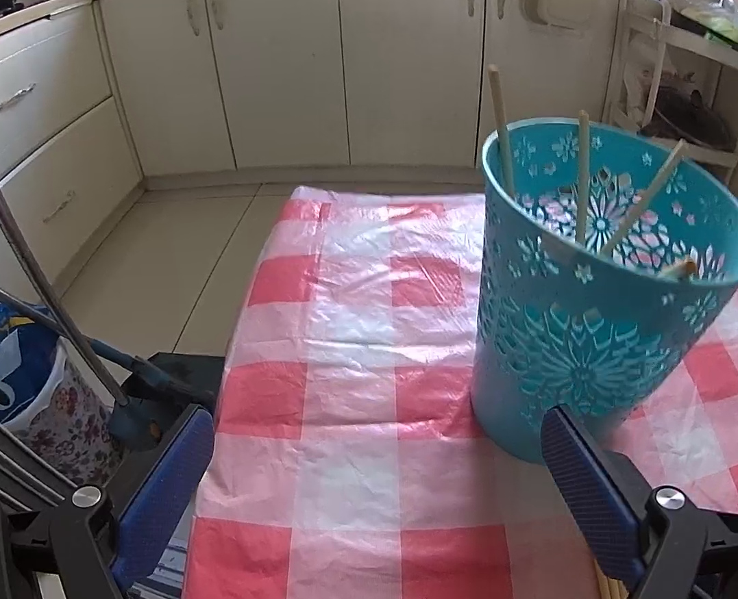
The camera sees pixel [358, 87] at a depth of 105.8 centimetres.
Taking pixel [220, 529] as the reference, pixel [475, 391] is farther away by 4.2 centimetres.
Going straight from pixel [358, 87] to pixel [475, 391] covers 104.1 centimetres.
